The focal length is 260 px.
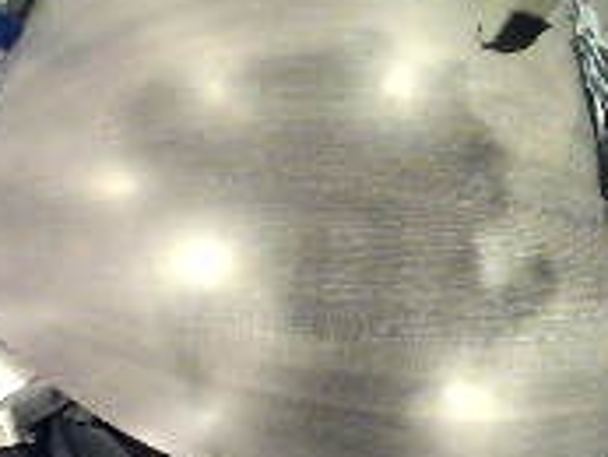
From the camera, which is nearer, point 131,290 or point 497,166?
point 497,166

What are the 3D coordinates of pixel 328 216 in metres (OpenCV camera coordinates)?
(0.014, -0.007, 0.156)

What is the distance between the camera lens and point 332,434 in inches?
5.61

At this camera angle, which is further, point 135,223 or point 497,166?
point 135,223

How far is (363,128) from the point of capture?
157 mm

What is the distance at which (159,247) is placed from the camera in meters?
0.170

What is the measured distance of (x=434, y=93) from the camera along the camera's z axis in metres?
0.153

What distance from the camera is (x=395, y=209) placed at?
15.1 centimetres

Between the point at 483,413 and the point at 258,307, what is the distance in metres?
0.169

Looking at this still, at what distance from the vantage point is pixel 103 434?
53.0cm

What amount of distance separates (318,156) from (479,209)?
0.331ft

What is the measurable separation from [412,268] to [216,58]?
20.0cm

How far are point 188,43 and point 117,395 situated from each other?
313 millimetres

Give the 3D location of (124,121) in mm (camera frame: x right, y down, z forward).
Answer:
(-145, -97, 186)

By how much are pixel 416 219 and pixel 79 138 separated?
29.3cm

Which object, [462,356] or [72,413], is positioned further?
[72,413]

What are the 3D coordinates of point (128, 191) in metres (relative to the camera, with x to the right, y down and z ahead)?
(-0.135, -0.033, 0.179)

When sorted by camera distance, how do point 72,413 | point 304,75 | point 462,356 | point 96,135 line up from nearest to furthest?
point 462,356 → point 304,75 → point 96,135 → point 72,413

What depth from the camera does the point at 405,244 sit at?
148 millimetres

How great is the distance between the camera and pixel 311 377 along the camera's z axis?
148 millimetres

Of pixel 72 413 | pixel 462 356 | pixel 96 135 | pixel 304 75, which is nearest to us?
pixel 462 356

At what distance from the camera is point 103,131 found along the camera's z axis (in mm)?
189

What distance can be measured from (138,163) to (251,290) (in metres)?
0.132
